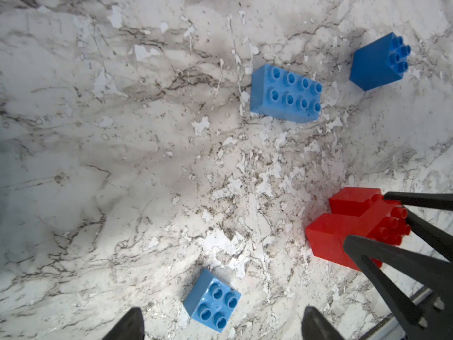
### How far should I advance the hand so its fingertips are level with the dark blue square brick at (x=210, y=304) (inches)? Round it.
The dark blue square brick at (x=210, y=304) lies ahead of the gripper tips, along the gripper axis, by 2 inches.

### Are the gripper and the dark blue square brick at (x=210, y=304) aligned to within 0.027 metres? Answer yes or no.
no

